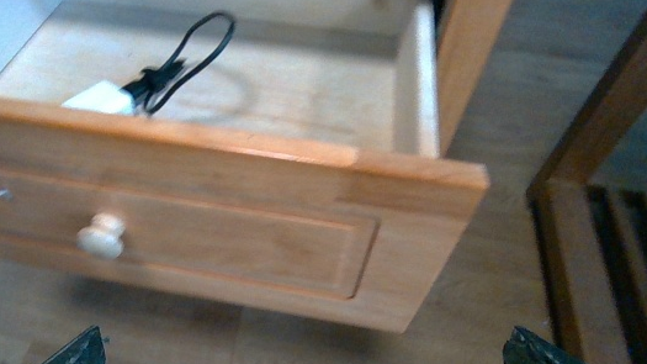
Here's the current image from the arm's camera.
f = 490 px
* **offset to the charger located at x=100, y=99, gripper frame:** Left 12.8 cm, down 3.3 cm, forward 29.9 cm
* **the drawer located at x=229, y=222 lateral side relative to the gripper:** Left
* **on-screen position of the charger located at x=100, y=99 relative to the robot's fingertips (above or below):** Above
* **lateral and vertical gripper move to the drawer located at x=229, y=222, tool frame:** Left 2.1 cm, down 5.6 cm
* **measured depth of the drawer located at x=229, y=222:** 25.6 cm
